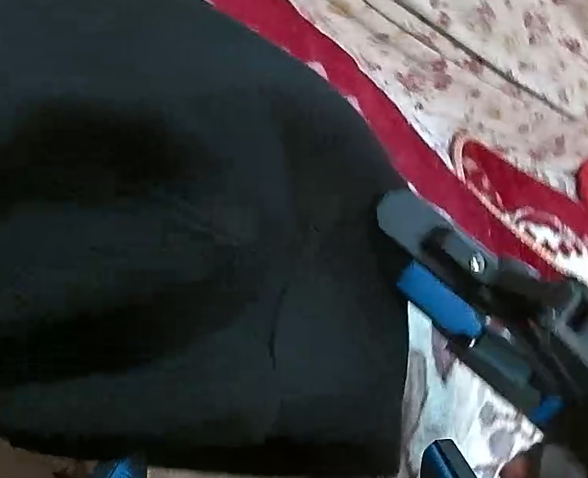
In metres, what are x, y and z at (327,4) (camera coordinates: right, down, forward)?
(0.037, -0.265, 0.493)

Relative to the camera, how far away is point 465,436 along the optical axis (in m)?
0.334

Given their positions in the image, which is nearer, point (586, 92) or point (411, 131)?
point (411, 131)

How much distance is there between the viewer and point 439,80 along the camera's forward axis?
1.895 ft

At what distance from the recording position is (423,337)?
29.9 centimetres

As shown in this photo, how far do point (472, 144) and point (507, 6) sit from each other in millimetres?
204

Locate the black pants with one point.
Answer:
(87, 210)

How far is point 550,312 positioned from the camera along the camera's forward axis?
0.389 ft

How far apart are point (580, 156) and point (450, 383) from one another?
0.605 metres

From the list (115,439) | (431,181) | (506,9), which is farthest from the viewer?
(506,9)

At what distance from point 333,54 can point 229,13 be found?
109 millimetres

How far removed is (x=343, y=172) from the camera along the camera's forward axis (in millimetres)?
161

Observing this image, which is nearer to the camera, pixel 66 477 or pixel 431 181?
pixel 66 477

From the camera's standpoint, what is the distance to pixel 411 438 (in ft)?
0.868

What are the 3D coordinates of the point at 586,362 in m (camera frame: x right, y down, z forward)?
(0.081, 0.031, 0.113)

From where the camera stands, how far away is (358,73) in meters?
0.362

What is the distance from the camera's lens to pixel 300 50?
0.997ft

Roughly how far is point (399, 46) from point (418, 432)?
0.445 metres
